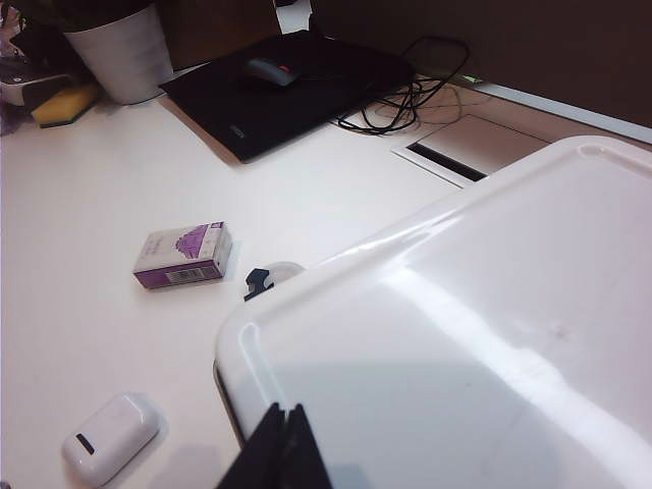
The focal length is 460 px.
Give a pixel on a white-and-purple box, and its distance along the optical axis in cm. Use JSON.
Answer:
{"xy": [182, 255], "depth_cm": 40.9}

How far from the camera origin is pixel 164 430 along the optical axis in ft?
1.02

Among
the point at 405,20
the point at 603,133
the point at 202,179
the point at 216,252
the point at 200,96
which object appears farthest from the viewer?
the point at 200,96

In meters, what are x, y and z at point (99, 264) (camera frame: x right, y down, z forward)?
(-0.237, 0.022, 0.474)

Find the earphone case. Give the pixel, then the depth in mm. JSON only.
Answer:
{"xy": [111, 438], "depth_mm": 290}

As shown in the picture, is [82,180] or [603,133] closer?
[603,133]

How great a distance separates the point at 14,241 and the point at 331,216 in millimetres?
383

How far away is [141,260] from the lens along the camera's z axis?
417 millimetres

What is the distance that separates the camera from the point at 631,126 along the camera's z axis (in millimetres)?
444

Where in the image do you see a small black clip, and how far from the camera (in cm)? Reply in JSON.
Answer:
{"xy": [254, 279], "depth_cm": 37.7}

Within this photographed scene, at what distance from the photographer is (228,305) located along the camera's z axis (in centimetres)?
38.8

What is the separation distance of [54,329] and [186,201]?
0.19 metres

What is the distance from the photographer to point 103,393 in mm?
345

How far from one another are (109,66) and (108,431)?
68.9 centimetres

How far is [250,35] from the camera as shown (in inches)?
36.22

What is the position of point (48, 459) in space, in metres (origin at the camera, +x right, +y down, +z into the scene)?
(-0.191, 0.146, 0.312)

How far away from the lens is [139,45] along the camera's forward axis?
30.96 inches

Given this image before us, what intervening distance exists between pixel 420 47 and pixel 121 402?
554mm

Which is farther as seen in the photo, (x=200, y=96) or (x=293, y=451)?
(x=200, y=96)

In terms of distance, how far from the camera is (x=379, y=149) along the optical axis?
531mm

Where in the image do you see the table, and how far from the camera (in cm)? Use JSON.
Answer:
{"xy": [93, 306], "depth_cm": 42.5}
